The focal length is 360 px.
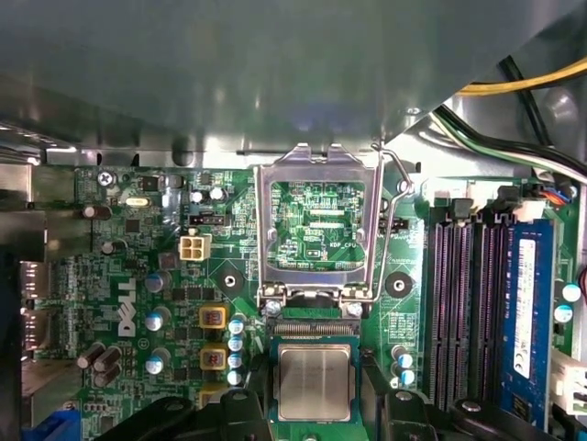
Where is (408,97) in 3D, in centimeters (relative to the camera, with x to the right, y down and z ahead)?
(2.7, -2.9, 8.4)

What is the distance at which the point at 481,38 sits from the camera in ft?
0.179

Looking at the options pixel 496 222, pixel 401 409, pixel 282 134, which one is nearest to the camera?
pixel 401 409

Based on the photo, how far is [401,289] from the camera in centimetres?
16.2

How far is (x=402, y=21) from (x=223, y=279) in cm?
13.1

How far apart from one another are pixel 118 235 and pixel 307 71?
0.415 feet

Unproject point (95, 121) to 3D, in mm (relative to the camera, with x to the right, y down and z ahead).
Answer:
(-63, -33, 115)

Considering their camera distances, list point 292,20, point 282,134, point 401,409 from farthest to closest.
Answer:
point 282,134, point 401,409, point 292,20

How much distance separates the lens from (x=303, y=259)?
0.161 metres

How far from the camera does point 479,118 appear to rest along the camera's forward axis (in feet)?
0.554

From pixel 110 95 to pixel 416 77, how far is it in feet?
0.232

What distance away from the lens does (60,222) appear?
0.139 m

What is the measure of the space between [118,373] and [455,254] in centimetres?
15.9

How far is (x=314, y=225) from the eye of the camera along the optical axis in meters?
0.160

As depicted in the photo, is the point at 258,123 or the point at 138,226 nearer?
the point at 258,123

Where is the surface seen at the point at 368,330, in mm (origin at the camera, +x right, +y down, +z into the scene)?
(33, 47, 162)

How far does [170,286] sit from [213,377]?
4.5 cm

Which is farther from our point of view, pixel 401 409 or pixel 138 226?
pixel 138 226

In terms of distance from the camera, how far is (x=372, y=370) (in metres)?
0.140

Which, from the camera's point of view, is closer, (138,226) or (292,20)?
(292,20)

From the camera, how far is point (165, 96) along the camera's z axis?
0.288 ft

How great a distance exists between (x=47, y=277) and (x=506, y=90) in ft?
0.649

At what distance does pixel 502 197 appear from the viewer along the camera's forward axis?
5.64 inches
